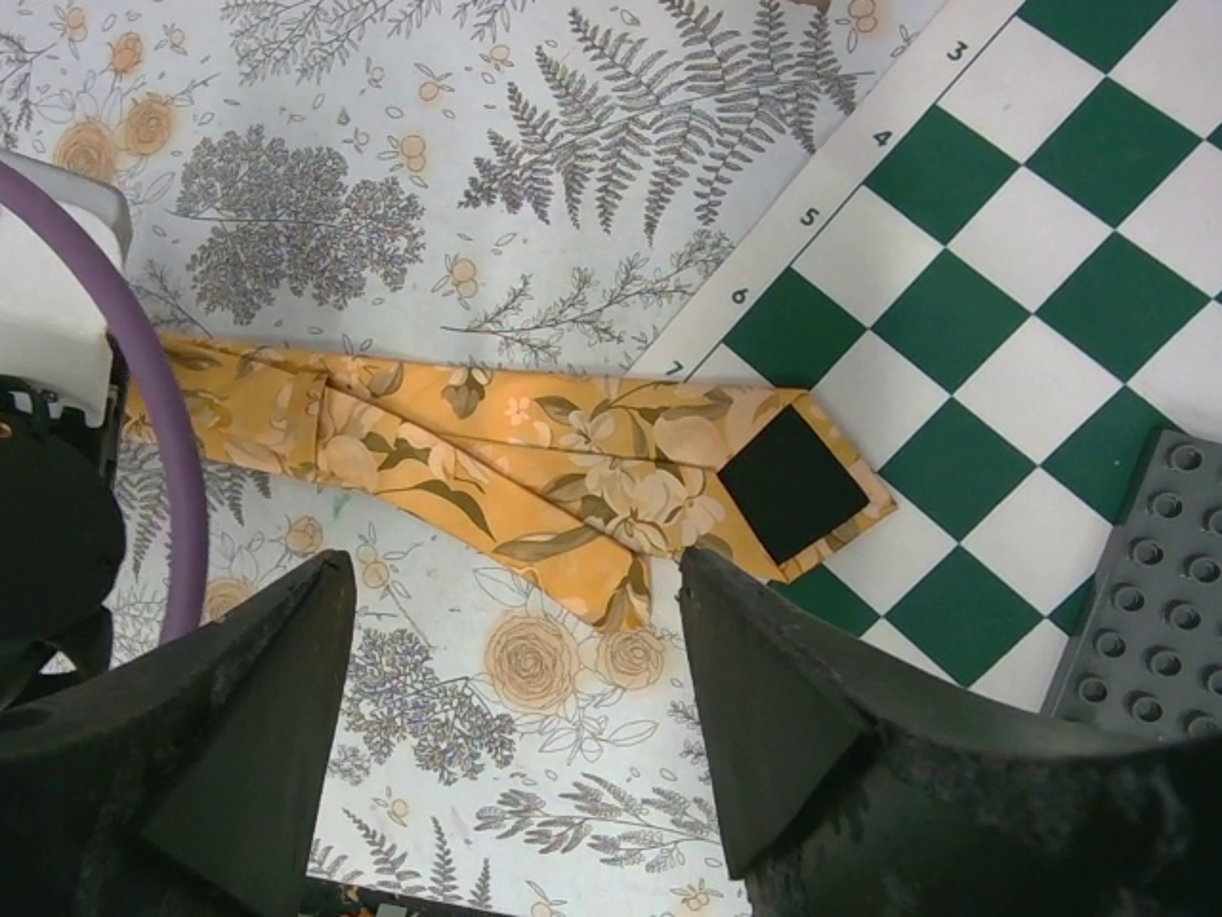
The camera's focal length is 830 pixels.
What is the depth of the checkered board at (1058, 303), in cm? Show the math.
True span ≈ 16.3 cm
Edges: (849, 119), (1215, 440)
Span in pixels = sqrt((1215 - 849)^2 + (440 - 119)^2) = 487 px
Depth = focal length * true span / span in pixels = 830 * 16.3 / 487 = 27.8 cm
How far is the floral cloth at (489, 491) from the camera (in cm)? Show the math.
True span ≈ 25.0 cm
Edges: (268, 472), (871, 524)
Span in pixels = sqrt((871 - 268)^2 + (524 - 472)^2) = 605 px
Depth = focal length * true span / span in pixels = 830 * 25.0 / 605 = 34.3 cm
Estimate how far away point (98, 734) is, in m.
0.068
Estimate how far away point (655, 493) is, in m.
0.318
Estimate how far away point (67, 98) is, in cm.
40.9
